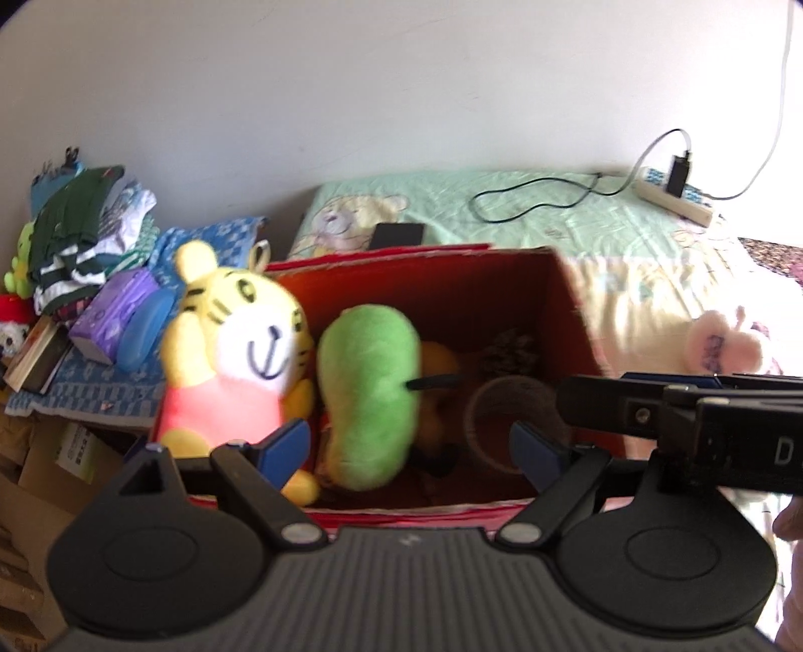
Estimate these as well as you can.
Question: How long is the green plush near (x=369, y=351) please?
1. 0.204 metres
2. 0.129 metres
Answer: 2

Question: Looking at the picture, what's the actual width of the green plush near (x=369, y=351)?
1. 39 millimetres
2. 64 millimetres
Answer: 2

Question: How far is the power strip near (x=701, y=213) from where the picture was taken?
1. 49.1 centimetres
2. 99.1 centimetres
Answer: 1

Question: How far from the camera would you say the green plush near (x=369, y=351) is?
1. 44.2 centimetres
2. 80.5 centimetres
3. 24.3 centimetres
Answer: 3

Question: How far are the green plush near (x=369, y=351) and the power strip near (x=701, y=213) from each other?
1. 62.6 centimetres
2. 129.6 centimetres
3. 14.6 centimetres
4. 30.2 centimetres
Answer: 1

